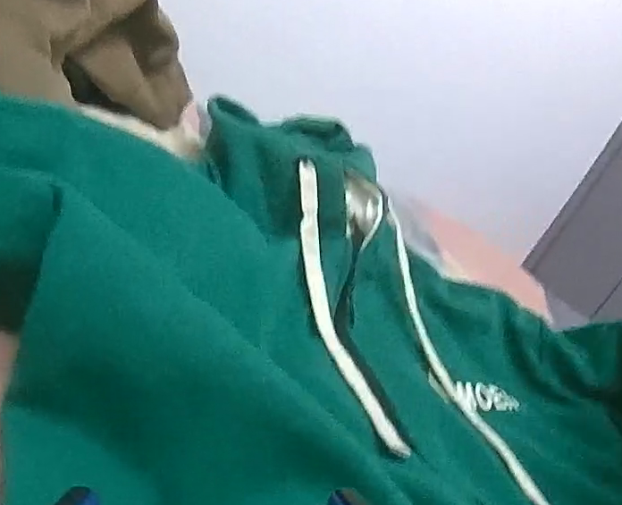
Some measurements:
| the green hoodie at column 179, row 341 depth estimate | 268 mm |
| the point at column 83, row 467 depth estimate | 240 mm |
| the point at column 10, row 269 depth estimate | 281 mm |
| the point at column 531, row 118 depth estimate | 2041 mm |
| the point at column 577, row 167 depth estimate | 2160 mm |
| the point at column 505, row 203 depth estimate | 2165 mm |
